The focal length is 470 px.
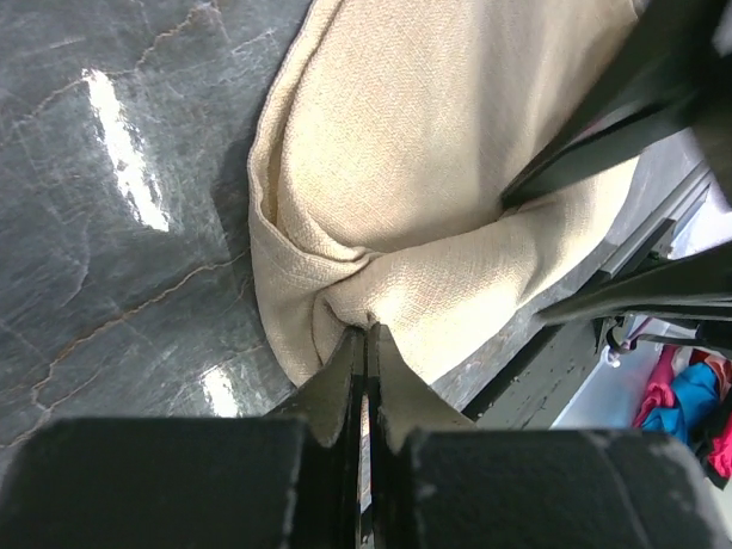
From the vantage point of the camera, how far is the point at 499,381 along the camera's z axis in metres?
0.311

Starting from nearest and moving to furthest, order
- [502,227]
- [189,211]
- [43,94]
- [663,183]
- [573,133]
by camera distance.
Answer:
[43,94] → [189,211] → [573,133] → [502,227] → [663,183]

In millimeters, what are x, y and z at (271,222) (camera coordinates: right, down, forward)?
(-27, -15, 134)

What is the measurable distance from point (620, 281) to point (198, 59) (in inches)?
5.83

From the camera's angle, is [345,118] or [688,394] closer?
[345,118]

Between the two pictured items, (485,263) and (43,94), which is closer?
(43,94)

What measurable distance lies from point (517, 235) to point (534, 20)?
0.296 feet

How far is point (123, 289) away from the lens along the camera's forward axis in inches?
4.46

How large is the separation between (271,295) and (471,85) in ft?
0.374

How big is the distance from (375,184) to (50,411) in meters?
0.114

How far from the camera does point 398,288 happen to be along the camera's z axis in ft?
0.504

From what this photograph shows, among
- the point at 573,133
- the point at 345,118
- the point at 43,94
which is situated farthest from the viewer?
the point at 573,133

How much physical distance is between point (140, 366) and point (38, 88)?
68 mm

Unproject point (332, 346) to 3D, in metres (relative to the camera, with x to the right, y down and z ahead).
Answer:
(-0.011, 0.024, 0.153)

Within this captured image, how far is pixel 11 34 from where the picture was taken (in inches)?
3.33

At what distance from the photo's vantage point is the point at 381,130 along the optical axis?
15.8 cm

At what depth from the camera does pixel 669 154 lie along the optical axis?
444 millimetres

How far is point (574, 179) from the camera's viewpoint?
0.198 metres

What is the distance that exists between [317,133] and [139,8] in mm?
54

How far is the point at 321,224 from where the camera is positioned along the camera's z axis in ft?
0.491

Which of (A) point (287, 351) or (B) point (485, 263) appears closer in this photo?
(A) point (287, 351)

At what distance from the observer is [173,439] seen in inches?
1.35

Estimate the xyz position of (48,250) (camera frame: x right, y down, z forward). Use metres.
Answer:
(-0.067, -0.005, 0.099)
